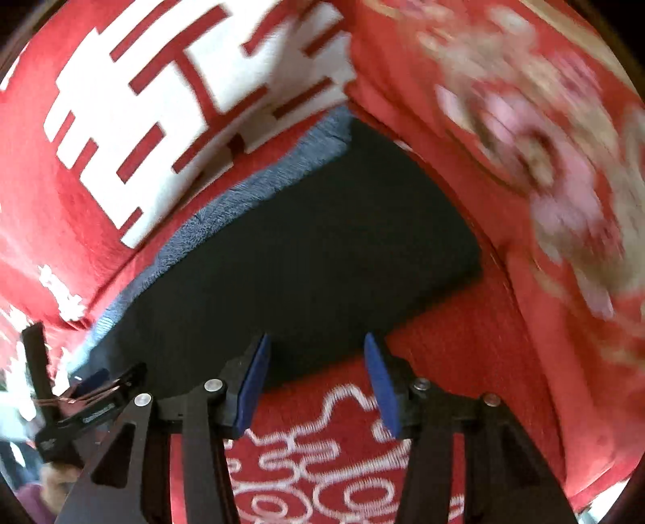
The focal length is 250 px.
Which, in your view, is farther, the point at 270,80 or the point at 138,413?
the point at 270,80

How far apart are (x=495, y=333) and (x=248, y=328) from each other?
0.152 meters

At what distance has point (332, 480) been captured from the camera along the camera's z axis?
0.118 m

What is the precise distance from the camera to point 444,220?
128 mm

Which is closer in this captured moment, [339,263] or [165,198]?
[339,263]

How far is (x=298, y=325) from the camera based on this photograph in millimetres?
150

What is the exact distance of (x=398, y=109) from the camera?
0.150 metres

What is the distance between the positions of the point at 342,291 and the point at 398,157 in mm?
100

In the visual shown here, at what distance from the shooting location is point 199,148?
20.7cm

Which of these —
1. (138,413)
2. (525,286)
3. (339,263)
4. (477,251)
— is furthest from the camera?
(339,263)

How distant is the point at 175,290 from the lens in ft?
0.675

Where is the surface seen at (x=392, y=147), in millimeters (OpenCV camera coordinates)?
(54, -91, 157)

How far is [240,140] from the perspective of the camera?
0.243 meters

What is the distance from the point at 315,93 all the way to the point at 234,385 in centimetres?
28.8

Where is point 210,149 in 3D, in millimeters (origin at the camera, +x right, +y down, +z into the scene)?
(-107, -126, 213)

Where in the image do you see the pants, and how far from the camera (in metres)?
(306, 250), 0.162 metres

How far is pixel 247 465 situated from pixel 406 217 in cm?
20.8

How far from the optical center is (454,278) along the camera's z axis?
0.389ft
